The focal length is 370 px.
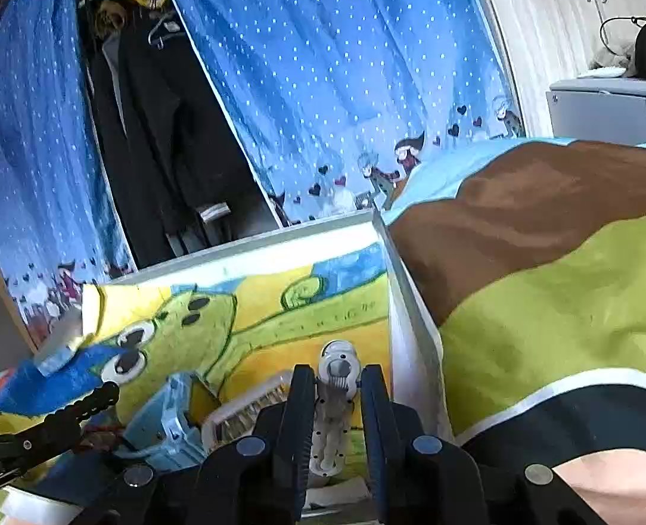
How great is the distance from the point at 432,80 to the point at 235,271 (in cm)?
62.1

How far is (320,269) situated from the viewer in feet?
1.039

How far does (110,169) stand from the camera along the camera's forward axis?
0.834m

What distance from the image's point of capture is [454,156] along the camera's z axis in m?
0.430

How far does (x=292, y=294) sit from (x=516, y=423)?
0.198m

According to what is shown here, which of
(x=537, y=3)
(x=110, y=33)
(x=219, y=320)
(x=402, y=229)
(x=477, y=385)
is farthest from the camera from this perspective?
(x=110, y=33)

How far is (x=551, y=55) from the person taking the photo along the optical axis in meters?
0.708

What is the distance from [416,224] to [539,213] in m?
0.113

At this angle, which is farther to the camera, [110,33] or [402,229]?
[110,33]

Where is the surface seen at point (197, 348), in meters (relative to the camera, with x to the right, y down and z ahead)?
(-0.100, 0.067, 0.274)

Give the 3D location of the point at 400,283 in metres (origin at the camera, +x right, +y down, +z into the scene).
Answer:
(0.050, 0.014, 0.234)

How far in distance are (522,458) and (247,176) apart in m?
0.975

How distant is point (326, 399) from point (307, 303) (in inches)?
6.67

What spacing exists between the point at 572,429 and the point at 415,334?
102 mm

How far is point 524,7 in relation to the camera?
0.666 m

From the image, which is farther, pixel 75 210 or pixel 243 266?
pixel 75 210

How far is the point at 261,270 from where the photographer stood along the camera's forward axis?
339 millimetres

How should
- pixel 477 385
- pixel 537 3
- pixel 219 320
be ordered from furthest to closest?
pixel 537 3 → pixel 219 320 → pixel 477 385

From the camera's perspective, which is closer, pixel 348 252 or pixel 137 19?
pixel 348 252

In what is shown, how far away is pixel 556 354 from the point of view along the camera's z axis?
0.545 ft

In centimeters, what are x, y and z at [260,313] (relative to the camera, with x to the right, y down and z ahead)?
(-5.0, 4.1, 28.9)

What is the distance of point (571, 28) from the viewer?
660mm

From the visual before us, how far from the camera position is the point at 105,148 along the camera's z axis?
81.5 cm
